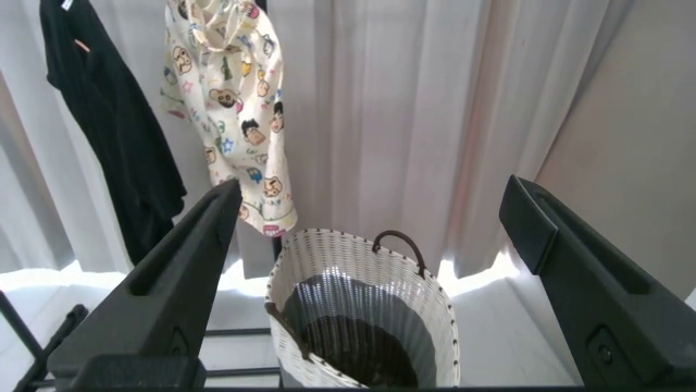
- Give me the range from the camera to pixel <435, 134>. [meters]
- 1.057 meters.
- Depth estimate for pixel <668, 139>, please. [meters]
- 0.856 meters.
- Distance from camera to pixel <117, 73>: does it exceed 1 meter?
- No.
